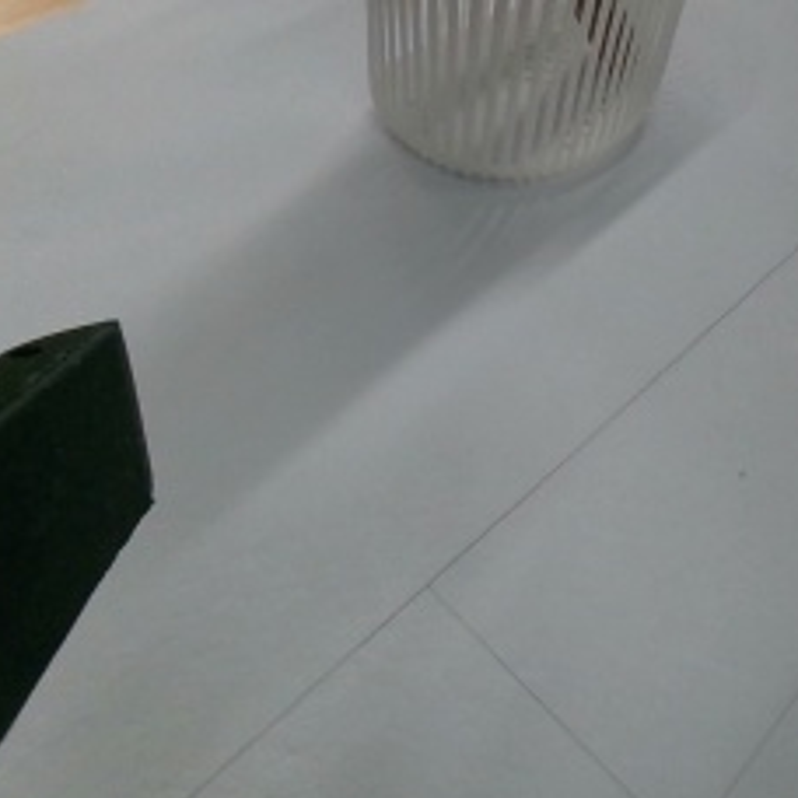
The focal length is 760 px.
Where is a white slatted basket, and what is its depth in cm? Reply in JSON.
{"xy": [526, 82], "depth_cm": 25.9}
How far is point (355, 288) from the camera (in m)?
0.27
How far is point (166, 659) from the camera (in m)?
0.20
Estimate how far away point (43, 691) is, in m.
0.19
